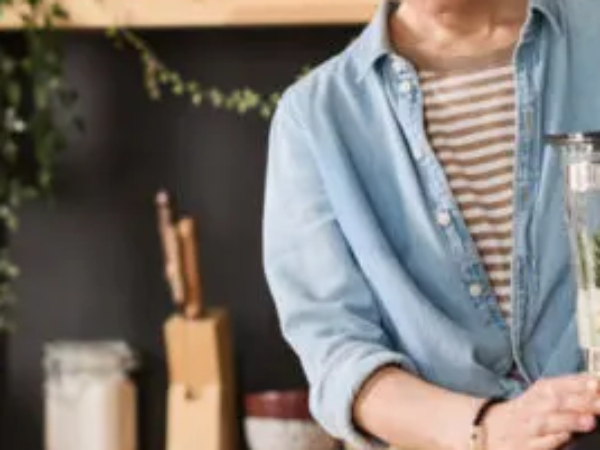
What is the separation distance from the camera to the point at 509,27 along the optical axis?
2.36m

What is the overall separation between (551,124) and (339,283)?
0.84 feet

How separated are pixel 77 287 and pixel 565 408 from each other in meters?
2.40

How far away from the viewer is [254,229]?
412cm

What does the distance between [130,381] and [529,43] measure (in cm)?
191

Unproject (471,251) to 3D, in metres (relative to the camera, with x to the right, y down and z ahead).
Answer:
(0.17, 0.03, 2.31)

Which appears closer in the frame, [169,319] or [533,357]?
[533,357]

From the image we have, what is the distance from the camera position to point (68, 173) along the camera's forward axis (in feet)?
13.7

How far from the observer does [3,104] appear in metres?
4.06

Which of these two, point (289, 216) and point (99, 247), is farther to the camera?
point (99, 247)

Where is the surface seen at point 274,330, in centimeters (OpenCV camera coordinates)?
(-4, 18, 411)

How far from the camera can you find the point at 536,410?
192cm

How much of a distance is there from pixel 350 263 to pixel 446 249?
95 mm

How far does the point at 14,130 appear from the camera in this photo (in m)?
4.02

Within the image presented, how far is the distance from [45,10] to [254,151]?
47 centimetres

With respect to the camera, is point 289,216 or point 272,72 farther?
point 272,72

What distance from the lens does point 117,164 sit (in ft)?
13.6

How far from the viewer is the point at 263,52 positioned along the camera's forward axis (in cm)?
411

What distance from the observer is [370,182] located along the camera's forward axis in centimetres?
239

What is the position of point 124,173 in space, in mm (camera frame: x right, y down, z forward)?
(-306, -90, 4160)

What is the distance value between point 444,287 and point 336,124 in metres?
0.20
